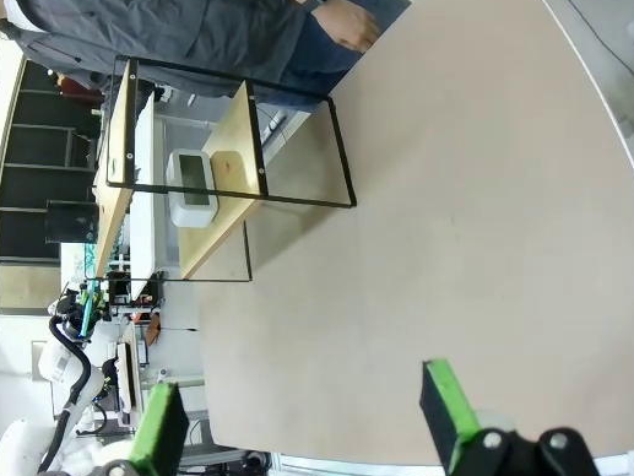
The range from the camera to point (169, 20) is 64 centimetres.
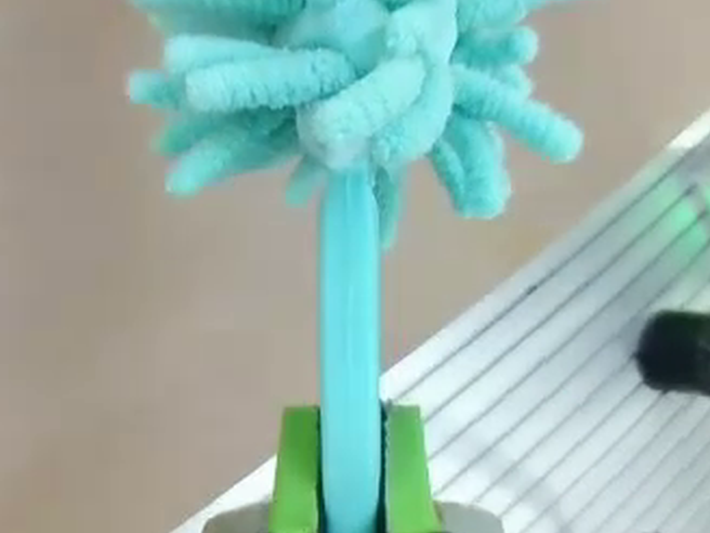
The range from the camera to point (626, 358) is 74 centimetres.
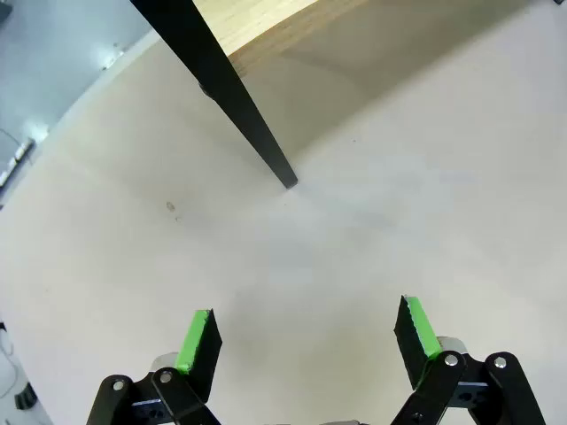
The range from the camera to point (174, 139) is 25 centimetres.
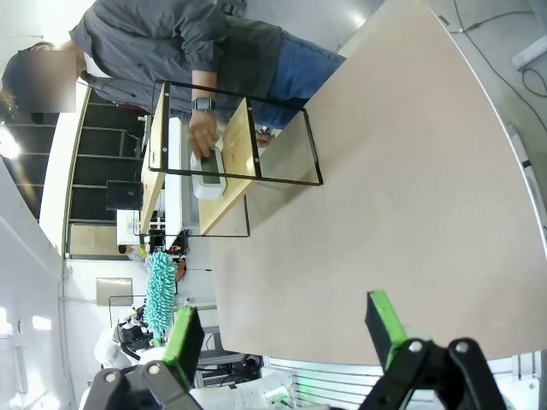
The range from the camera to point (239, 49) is 72 centimetres.
